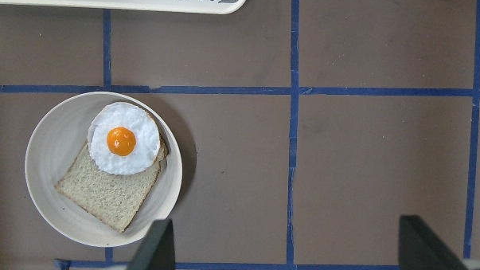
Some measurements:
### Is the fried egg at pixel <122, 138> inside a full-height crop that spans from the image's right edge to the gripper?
No

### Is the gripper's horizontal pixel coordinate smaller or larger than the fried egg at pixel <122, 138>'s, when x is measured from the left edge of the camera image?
Larger

